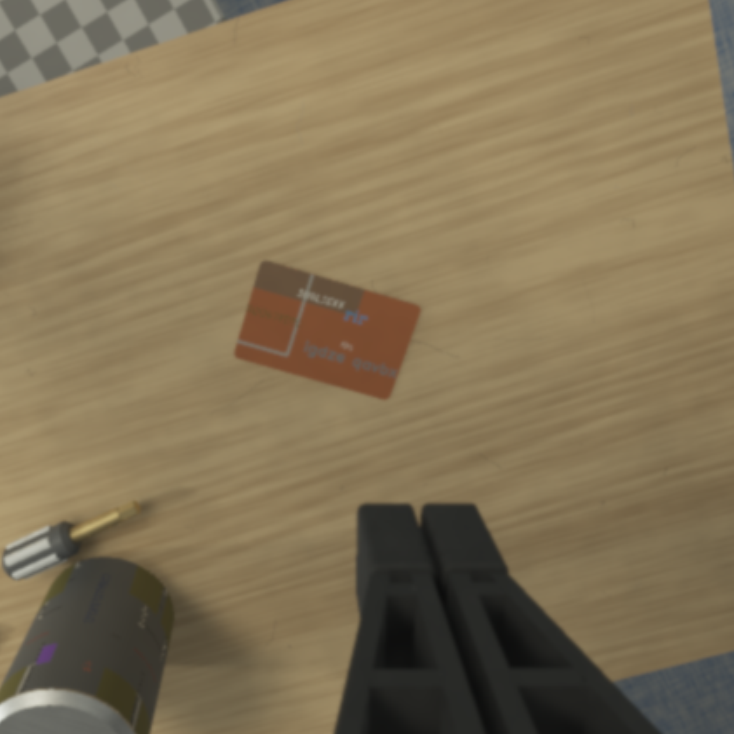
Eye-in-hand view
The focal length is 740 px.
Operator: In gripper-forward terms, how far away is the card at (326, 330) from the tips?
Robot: Around 271 mm to go.
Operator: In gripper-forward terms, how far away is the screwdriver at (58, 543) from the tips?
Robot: Around 252 mm to go.
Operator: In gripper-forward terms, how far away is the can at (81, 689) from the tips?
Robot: Around 168 mm to go.
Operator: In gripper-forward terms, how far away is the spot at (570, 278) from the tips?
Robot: Around 272 mm to go.
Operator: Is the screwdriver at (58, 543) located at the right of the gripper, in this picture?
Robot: No.
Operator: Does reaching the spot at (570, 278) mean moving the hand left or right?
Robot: Right, I think.
